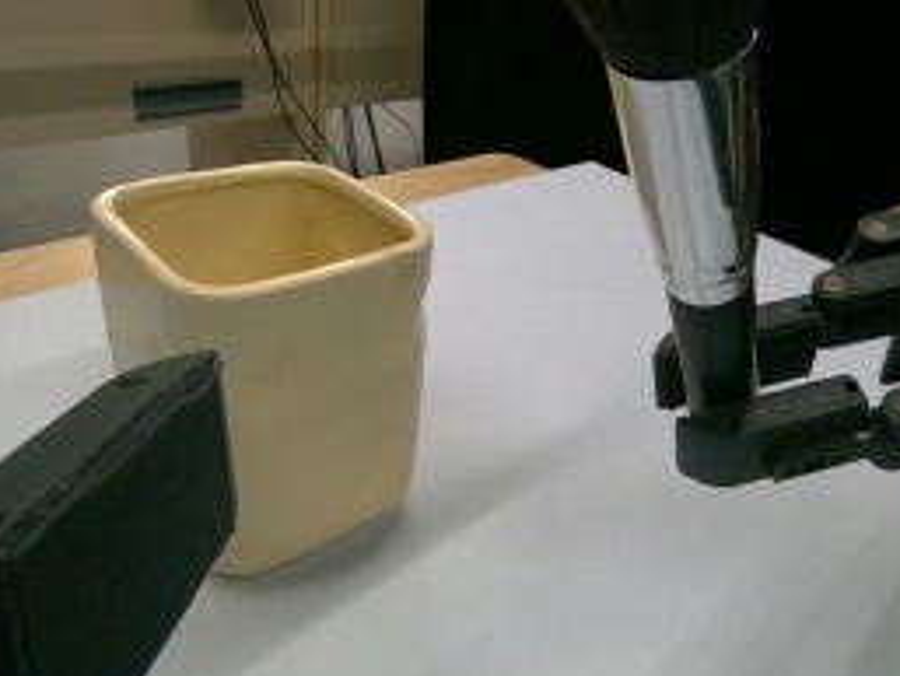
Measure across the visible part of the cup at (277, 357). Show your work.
Actual size ~ 13.0 cm
Endpoints: (253, 165), (301, 550)
Size in pixels = sqrt((301 - 253)**2 + (550 - 165)**2) = 388 px
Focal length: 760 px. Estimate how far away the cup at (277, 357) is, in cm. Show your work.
Depth = focal length * actual size / size in pixels = 760 * 13.0 / 388 = 25.5 cm
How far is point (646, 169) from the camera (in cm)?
11.5
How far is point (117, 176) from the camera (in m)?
1.993
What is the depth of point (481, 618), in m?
0.246
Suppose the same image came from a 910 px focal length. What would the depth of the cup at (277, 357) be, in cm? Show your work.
Depth = focal length * actual size / size in pixels = 910 * 13.0 / 388 = 30.5 cm
